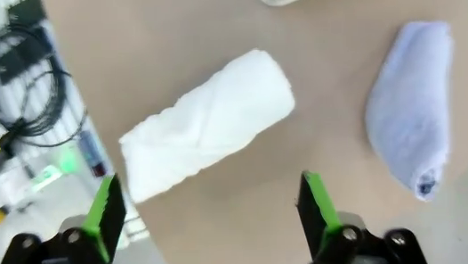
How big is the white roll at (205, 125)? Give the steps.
True span ~ 21.0 cm
Edges: (128, 178), (283, 73)
Span in pixels = sqrt((283 - 128)**2 + (178 - 73)**2) = 187 px
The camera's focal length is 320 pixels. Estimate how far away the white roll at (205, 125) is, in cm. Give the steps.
Distance from the camera = focal length * true span / span in pixels = 320 * 21.0 / 187 = 35.9 cm
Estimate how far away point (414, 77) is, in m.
0.32
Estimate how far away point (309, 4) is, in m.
0.40
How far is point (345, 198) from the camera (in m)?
0.42
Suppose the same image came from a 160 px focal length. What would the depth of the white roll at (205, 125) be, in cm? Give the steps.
Distance from the camera = focal length * true span / span in pixels = 160 * 21.0 / 187 = 18.0 cm
